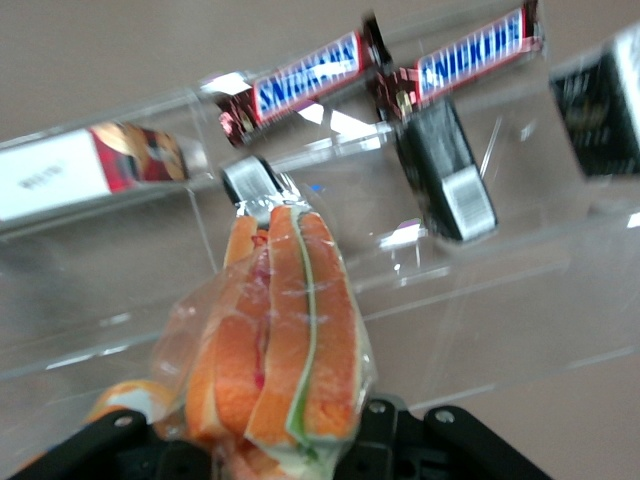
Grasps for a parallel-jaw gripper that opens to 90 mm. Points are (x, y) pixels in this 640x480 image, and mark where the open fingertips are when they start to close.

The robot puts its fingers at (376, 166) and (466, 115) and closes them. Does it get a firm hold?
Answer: Yes

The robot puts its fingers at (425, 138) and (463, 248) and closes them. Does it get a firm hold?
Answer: No

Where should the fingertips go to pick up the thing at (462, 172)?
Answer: [[387, 215], [491, 146]]

